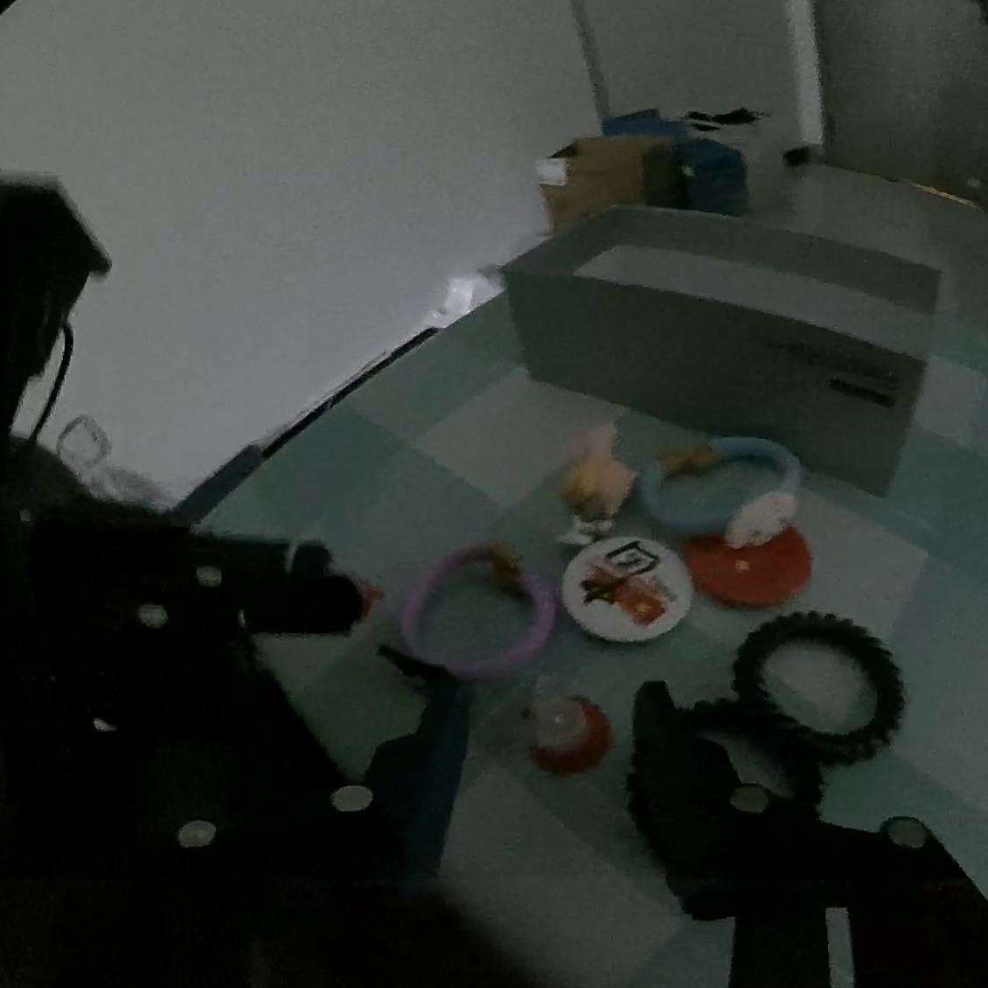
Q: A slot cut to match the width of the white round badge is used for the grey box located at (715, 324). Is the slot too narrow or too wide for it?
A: too narrow
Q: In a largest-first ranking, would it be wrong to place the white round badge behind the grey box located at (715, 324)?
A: no
